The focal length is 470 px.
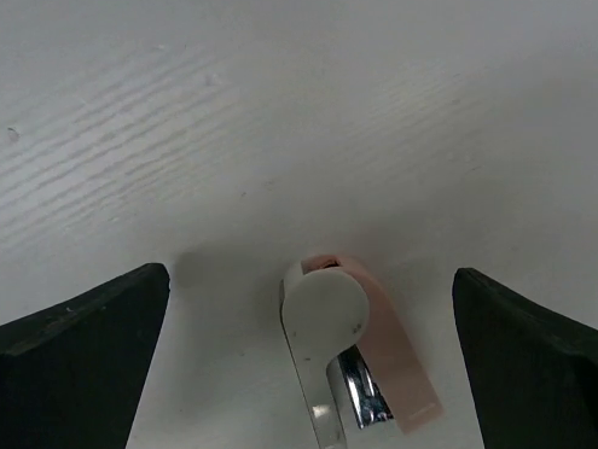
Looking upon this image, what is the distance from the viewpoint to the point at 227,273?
15.7 centimetres

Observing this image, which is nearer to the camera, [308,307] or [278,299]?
[308,307]

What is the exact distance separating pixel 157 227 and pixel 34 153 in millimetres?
43

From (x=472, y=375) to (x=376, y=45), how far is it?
0.103m

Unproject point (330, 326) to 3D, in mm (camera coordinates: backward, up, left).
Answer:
(-135, -29, -9)

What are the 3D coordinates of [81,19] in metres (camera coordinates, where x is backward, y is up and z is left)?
(-0.144, 0.061, 0.065)

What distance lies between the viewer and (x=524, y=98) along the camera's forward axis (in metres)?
0.150

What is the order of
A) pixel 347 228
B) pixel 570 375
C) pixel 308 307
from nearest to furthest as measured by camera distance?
1. pixel 570 375
2. pixel 308 307
3. pixel 347 228

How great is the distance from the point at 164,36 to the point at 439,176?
9.7 cm

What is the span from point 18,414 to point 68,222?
0.082m

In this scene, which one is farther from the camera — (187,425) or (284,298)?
(187,425)

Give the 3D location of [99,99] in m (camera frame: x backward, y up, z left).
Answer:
(-0.148, 0.038, 0.061)

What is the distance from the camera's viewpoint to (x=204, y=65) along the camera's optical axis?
5.77 inches

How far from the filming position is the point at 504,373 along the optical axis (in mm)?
104

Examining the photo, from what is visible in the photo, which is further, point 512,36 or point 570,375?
point 512,36

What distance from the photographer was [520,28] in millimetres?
147

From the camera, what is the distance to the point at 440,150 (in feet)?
0.499

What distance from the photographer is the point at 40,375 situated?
88mm

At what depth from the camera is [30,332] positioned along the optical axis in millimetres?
92

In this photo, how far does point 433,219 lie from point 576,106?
0.200 ft

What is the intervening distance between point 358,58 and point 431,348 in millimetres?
100

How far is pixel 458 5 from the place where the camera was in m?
0.145

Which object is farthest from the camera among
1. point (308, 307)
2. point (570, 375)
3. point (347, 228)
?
point (347, 228)
